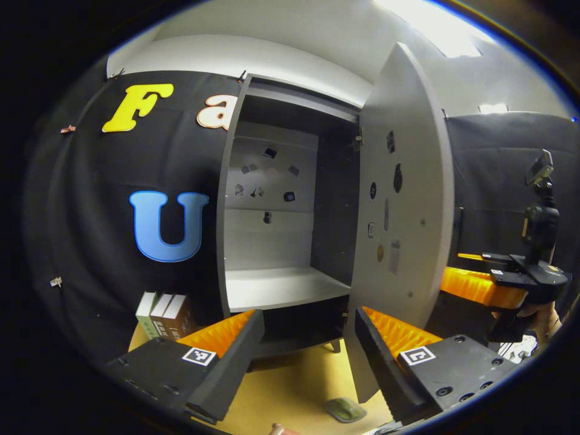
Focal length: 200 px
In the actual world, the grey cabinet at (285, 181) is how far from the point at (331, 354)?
765 mm
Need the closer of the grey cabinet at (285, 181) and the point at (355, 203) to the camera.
the point at (355, 203)
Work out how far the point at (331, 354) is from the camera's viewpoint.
513 mm
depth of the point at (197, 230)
772 mm
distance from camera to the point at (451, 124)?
830 mm
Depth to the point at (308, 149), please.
764 mm
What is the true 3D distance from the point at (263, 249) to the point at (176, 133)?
690 mm
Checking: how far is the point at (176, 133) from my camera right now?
670 mm
